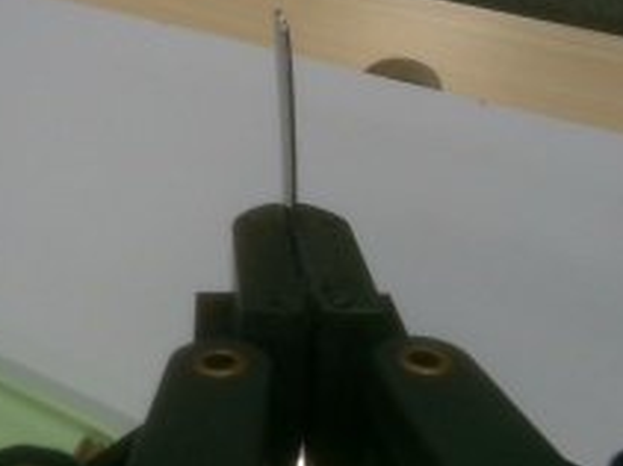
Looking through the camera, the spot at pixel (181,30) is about thirty-nine centimetres away.
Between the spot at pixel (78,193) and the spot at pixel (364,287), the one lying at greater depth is the spot at pixel (78,193).
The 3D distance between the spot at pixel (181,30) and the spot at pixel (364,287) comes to thirty-five centimetres.
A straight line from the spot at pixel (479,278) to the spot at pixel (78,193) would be twenty-one centimetres long.
